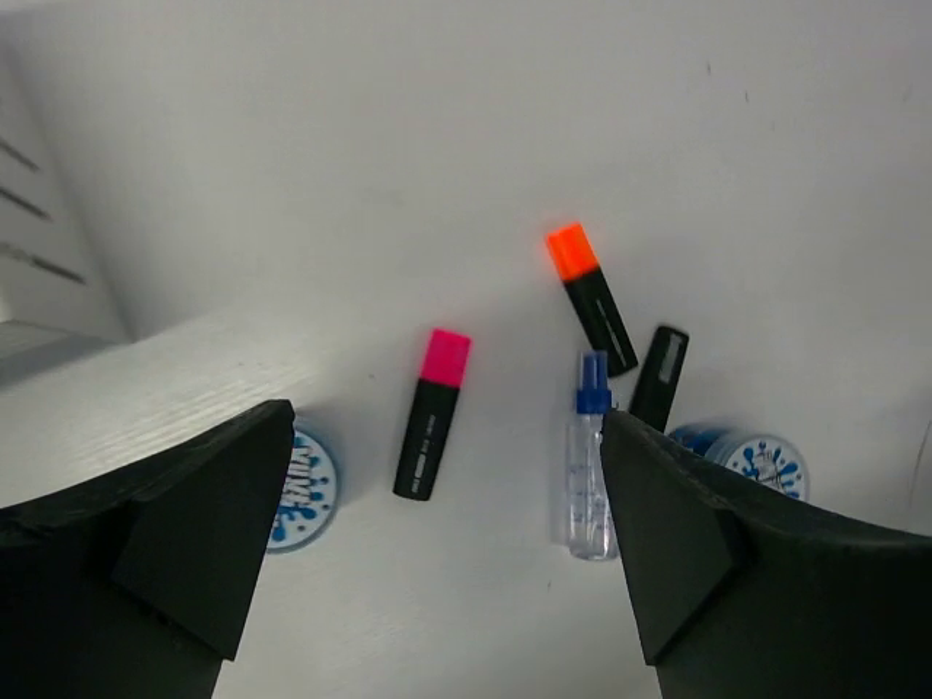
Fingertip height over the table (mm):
213
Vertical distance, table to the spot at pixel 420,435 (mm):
15
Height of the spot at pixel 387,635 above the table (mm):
0
